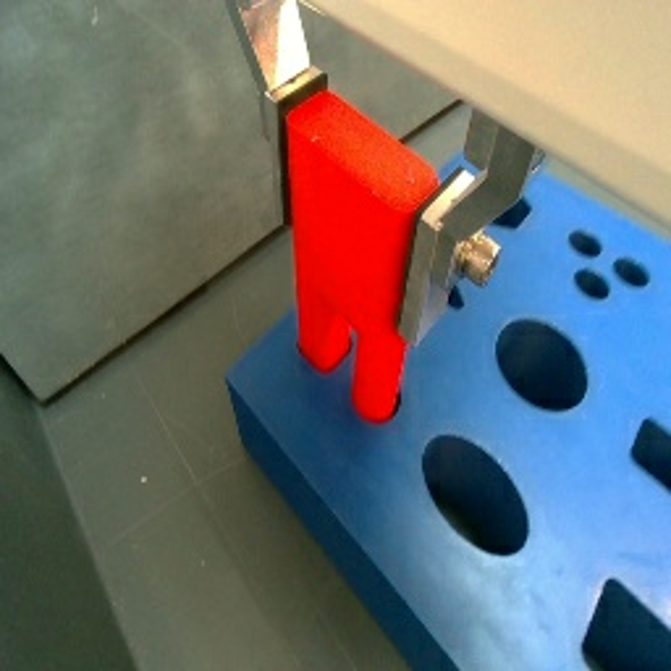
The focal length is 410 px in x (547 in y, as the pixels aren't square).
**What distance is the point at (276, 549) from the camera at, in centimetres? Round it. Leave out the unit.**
21

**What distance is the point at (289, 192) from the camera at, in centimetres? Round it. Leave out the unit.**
15

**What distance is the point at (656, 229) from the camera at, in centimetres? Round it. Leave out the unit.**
33

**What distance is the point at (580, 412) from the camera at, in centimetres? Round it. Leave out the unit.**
19

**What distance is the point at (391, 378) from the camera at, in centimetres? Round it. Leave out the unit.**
16

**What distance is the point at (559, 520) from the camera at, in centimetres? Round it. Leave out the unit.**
16

